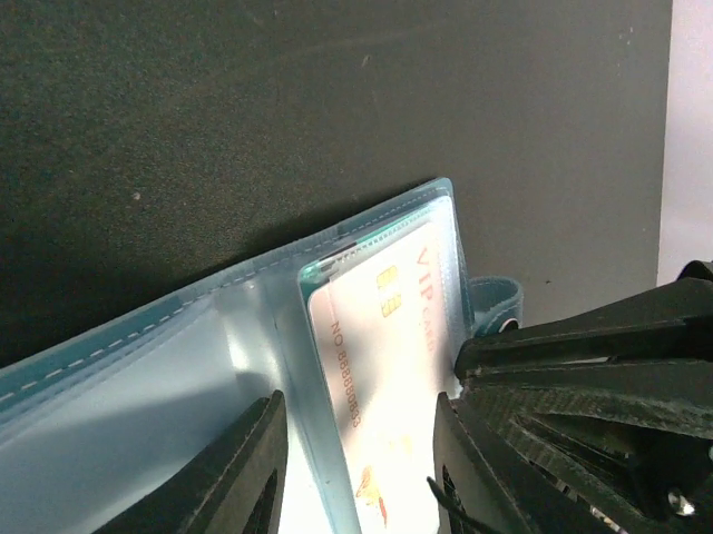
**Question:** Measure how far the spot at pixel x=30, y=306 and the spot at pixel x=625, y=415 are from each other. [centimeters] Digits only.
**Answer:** 12.9

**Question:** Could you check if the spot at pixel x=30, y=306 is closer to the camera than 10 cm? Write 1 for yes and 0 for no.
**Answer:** 1

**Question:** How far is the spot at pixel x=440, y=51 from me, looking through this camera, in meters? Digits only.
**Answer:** 0.143

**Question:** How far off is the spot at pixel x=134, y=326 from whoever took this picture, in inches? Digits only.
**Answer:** 2.9

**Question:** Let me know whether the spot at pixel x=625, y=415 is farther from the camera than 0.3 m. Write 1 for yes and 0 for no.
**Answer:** 0

